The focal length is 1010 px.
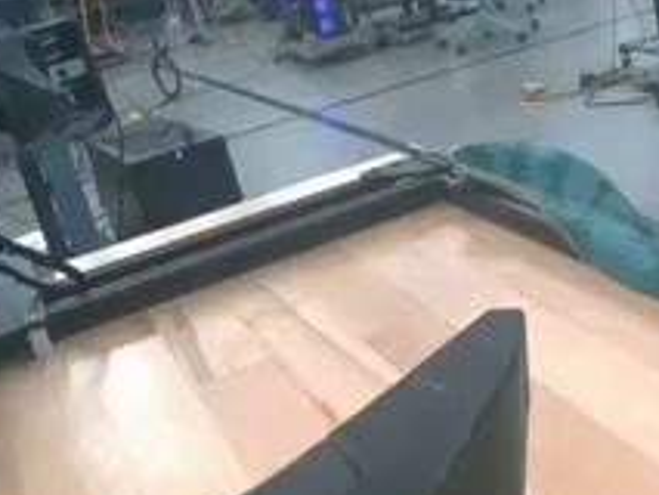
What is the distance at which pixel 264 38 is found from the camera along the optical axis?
5.857 metres

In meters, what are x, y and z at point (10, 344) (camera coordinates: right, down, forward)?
(-0.206, 0.064, 0.760)

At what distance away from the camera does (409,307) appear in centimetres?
65.4

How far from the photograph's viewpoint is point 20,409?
0.678 m

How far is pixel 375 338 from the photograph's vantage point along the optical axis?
0.623 m

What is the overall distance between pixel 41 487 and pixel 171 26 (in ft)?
18.018

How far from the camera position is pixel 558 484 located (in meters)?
0.429

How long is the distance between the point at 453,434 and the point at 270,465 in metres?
0.454

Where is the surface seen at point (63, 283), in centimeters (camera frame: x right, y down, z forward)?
(-18.7, 2.5, 81.4)

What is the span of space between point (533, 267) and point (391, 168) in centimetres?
27.5

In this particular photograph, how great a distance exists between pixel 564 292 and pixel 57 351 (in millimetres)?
355

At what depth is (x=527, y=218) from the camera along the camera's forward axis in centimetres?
70.2

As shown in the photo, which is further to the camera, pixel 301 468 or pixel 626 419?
pixel 626 419

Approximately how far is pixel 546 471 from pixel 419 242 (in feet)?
1.120

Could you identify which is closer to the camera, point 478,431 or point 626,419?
point 478,431

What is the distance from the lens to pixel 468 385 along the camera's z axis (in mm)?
85

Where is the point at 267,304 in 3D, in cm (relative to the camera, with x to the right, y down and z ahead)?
(-3.8, 3.9, 73.2)

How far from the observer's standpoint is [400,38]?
5.703 metres

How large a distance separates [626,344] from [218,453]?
21.6 cm

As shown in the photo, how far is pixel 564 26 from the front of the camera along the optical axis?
5155 mm
